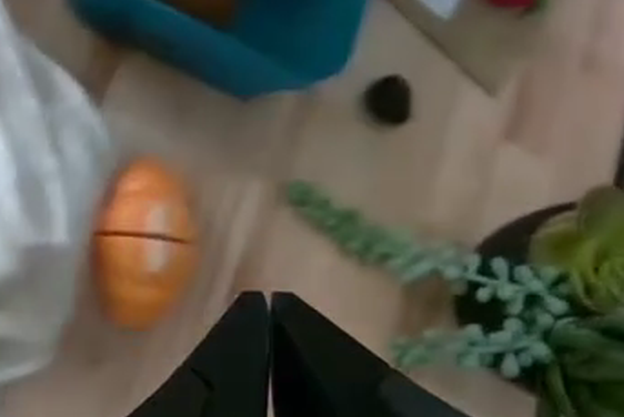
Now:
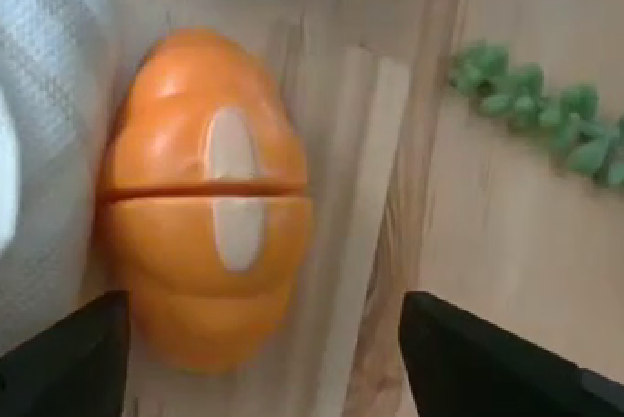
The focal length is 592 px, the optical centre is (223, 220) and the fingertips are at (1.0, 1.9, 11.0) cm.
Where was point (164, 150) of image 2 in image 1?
[127, 215]
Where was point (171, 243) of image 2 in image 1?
[125, 257]
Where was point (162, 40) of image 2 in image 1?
[132, 164]
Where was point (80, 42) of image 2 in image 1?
[97, 163]
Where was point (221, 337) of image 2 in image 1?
[142, 306]
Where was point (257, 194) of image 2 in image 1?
[169, 240]
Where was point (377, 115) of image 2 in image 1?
[242, 212]
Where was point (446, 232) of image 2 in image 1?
[273, 277]
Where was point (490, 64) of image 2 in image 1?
[302, 192]
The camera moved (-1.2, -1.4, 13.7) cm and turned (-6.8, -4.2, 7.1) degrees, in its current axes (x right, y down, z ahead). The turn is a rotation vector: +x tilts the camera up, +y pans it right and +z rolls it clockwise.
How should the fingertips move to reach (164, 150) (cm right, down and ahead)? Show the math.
In image 1: (127, 215)
Lens distortion: small
Corrected for the turn = (127, 215) rotated by (6.8, 4.2, -7.1) degrees = (166, 154)
Parallax in y = 154 − 150 = 4 px, too small to triangulate
Depth ≈ 10.8 cm
Right of the camera = (x − centre x) × depth ÷ focal length = (164 − 223) × 10.8 ÷ 592 = -1.1 cm
Down from the camera = (y − centre y) × depth ÷ focal length = (150 − 220) × 10.8 ÷ 592 = -1.3 cm
From the fingertips = (right, down, depth) − fingertips = (-1.1, -1.3, 10.8) − (1.0, 1.9, 11.0) = (-2.1, -3.2, -0.2) cm
Between the fingers? no
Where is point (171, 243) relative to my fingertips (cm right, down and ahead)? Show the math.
In image 1: (125, 257)
Lens distortion: small
Corrected for the turn = (125, 257) rotated by (6.8, 4.2, -7.1) degrees = (170, 196)
Parallax in y = 196 − 243 = -47 px
Pixels from centre = 196 − 220 = -24 px
Depth = (focal length × move down − pixels from centre × move ahead) ÷ parallax = (592 × (-1.4) − (-24) × 13.7) ÷ (-47) = (-828.8 − (-328.8)) ÷ (-47) = -500 ÷ (-47) = 10.6 cm
Right of the camera = (x − centre x) × depth ÷ focal length = (171 − 223) × 10.6 ÷ 592 = -0.9 cm
Down from the camera = (y − centre y) × depth ÷ focal length = (243 − 220) × 10.6 ÷ 592 = 0.4 cm
From the fingertips = (right, down, depth) − fingertips = (-0.9, 0.4, 10.6) − (1.0, 1.9, 11.0) = (-1.9, -1.5, -0.4) cm
Between the fingers? maybe
